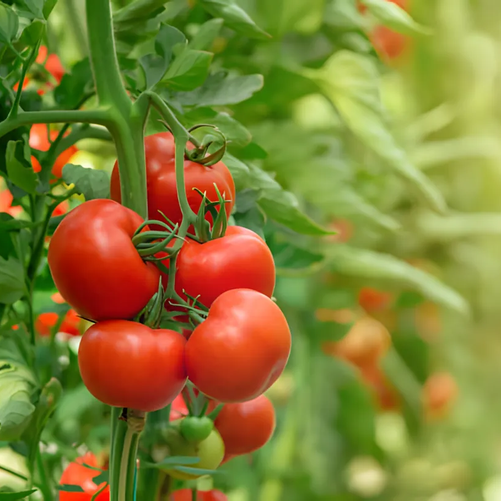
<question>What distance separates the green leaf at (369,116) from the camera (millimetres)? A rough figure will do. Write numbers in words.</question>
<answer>nine hundred fifty-two millimetres</answer>
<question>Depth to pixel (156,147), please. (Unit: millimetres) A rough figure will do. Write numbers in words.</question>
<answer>six hundred fifty-nine millimetres</answer>
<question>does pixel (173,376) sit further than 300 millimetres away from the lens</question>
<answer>yes</answer>
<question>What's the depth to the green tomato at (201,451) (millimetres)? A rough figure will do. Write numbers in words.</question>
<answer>six hundred ninety-two millimetres</answer>
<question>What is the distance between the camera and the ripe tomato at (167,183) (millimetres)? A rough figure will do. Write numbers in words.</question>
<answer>six hundred forty-eight millimetres</answer>
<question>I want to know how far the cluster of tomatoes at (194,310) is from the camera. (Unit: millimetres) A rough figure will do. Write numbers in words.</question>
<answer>six hundred nineteen millimetres</answer>
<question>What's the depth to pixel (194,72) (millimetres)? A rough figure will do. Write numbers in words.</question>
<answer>six hundred sixty-two millimetres</answer>
